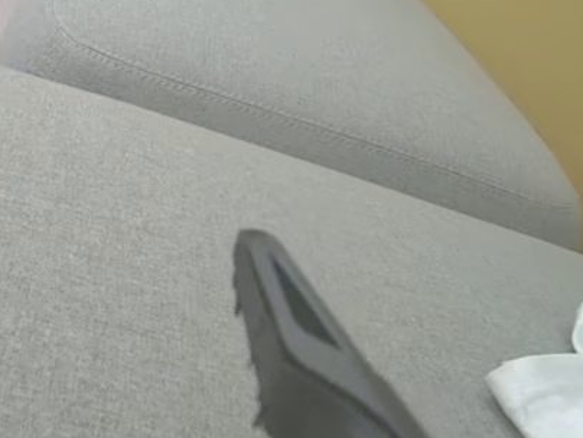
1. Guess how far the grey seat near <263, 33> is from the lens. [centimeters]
65.7 cm
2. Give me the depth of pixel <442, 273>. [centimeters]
39.5 cm
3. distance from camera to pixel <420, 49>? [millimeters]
822 mm
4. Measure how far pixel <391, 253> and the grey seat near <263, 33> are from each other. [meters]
0.334 m
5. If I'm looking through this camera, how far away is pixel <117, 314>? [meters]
0.254 m
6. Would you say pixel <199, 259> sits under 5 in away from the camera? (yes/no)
no
